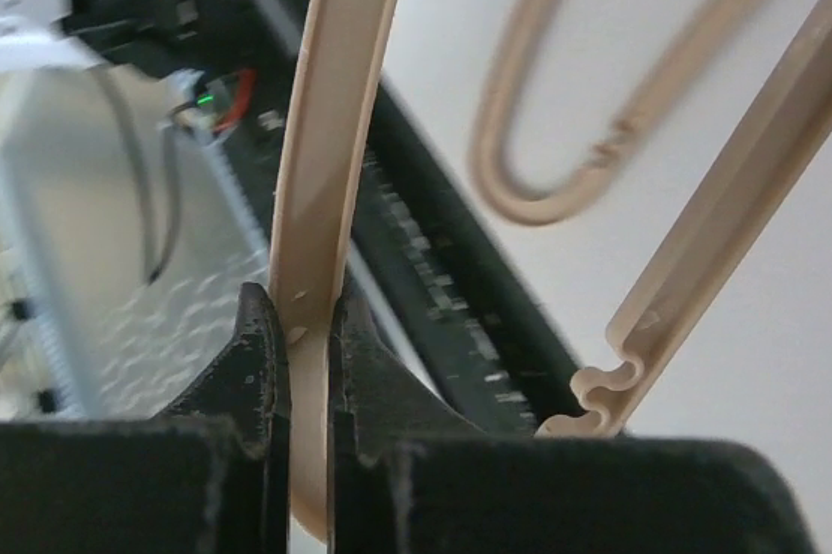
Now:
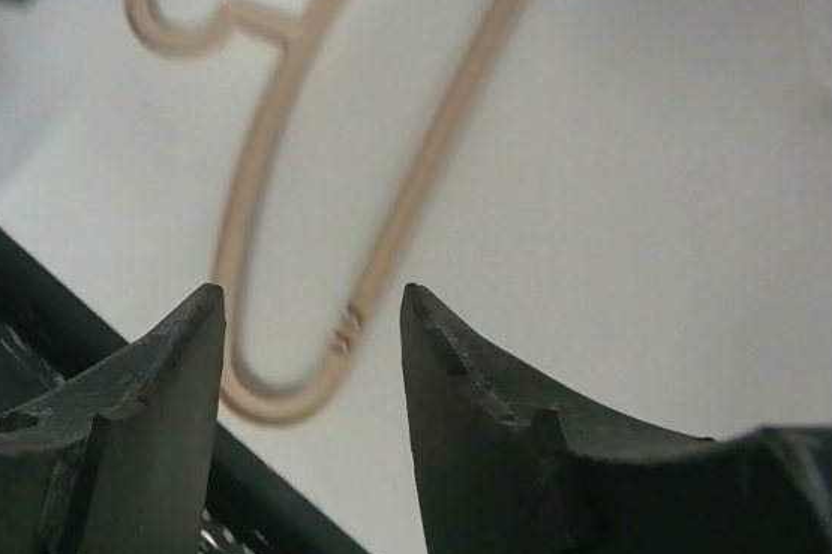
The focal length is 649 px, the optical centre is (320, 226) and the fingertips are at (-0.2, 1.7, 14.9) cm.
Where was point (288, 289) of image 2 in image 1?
[564, 95]
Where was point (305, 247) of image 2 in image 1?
[591, 53]
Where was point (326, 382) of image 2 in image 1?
[579, 192]
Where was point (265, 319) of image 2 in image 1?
[537, 123]
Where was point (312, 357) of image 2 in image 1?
[571, 166]
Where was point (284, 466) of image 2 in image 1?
[522, 263]
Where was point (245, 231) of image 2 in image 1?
[534, 30]
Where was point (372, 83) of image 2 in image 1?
out of view
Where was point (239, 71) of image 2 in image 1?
out of view
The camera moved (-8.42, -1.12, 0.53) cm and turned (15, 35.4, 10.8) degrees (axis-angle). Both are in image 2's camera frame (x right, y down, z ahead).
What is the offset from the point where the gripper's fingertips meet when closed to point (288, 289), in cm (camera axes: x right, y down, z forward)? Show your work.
Match in image 1: (564, 95)
Lens distortion: small
With the camera's turn undone = (564, 95) rotated by (-15, -35.4, -10.8) degrees = (136, 269)
Disparity in x = 136 - 288 = -152 px
Pixels from centre = 136 - 320 = -184 px
Depth = (focal length × move right - pixels from centre × move ahead) / disparity = (649 × (-8.42) - (-184) × 0.53) / (-152) = (-5464.58 - (-97.52)) / (-152) = -5367.06 / (-152) = 35.3 cm
Right of the camera = (x - centre x) × depth / focal length = (288 - 320) × 35.3 / 649 = -1.7 cm
Down from the camera = (y - centre y) × depth / focal length = (289 - 226) × 35.3 / 649 = 3.4 cm
Offset = (right, down, depth) - fingertips = (-1.7, 3.4, 35.3) - (-0.2, 1.7, 14.9) = (-1.5, 1.7, 20.4) cm
Between the fingers? no
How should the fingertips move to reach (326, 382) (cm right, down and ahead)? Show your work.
Match in image 1: (579, 192)
Lens distortion: small
With the camera's turn undone = (579, 192) rotated by (-15, -35.4, -10.8) degrees = (169, 358)
Disparity in x = 169 - 326 = -157 px
Pixels from centre = 169 - 320 = -151 px
Depth = (focal length × move right - pixels from centre × move ahead) / disparity = (649 × (-8.42) - (-151) × 0.53) / (-157) = (-5464.58 - (-80.03)) / (-157) = -5384.55 / (-157) = 34.3 cm
Right of the camera = (x - centre x) × depth / focal length = (326 - 320) × 34.3 / 649 = 0.3 cm
Down from the camera = (y - centre y) × depth / focal length = (382 - 226) × 34.3 / 649 = 8.2 cm
Offset = (right, down, depth) - fingertips = (0.3, 8.2, 34.3) - (-0.2, 1.7, 14.9) = (0.5, 6.5, 19.4) cm
Between the fingers? no
